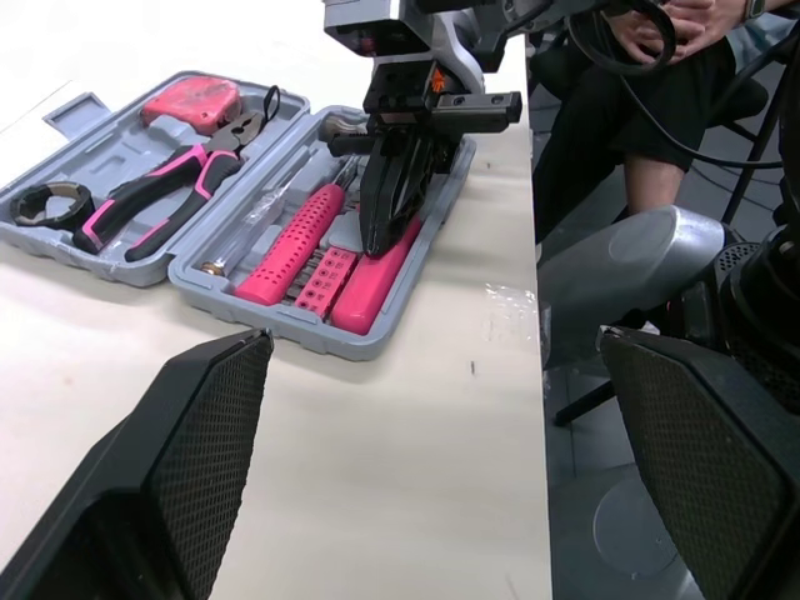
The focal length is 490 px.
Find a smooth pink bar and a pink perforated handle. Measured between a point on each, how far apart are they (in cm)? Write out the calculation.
Smooth pink bar: at (375, 283), depth ≈ 24.3 cm
Pink perforated handle: at (299, 245), depth ≈ 25.9 cm
Offset in the image plane ≈ 4.6 cm
Depth offset = 25.9 − 24.3 = 1.6 cm
Total distance = √(offset in the image plane² + depth offset²) = √(4.6² + 1.6²) = 4.9 cm
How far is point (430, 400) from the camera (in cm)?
22.2
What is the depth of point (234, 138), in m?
0.328
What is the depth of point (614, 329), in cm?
10.3
